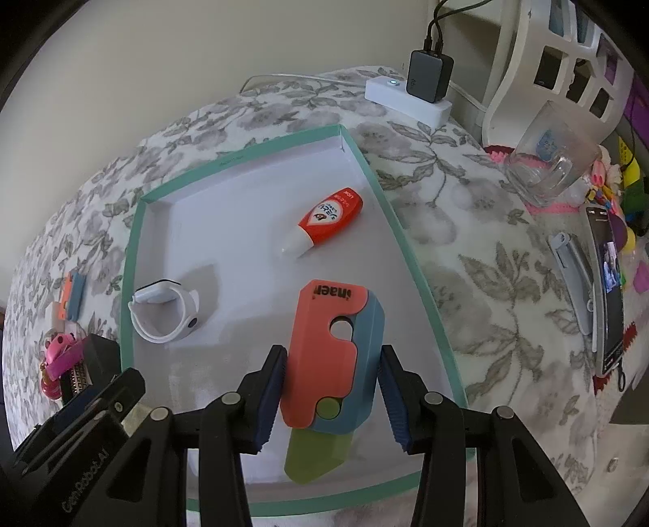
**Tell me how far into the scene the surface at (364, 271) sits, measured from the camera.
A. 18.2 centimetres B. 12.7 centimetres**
A.

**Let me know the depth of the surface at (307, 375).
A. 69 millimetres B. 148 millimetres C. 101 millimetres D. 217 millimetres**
C.

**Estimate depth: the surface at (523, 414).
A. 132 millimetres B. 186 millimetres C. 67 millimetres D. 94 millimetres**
A.

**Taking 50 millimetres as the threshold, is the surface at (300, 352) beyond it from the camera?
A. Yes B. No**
A.

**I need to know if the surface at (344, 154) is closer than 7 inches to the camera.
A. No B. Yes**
A.

